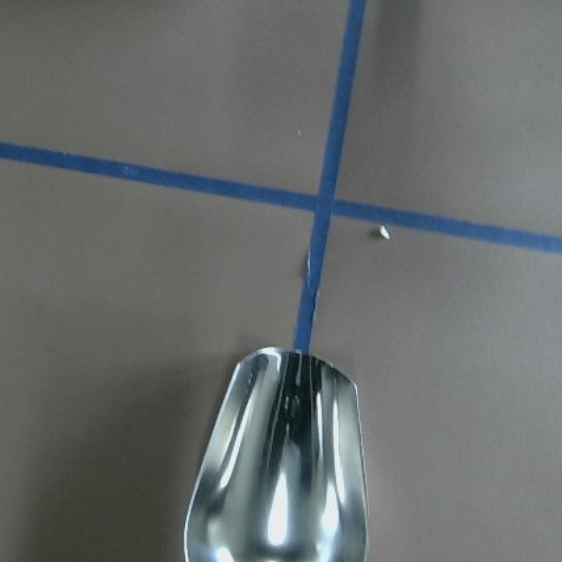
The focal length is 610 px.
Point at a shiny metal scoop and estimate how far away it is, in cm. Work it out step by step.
Location: (275, 537)
Endpoints: (198, 477), (364, 477)
Apparent size = 364 - 198 = 166 px
Physical size: about 9.5 cm
Depth = focal length * physical size / apparent size = 610 * 9.5 / 166 = 34.9 cm
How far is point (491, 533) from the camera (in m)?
0.359
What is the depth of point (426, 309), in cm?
36.7
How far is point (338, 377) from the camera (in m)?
0.355
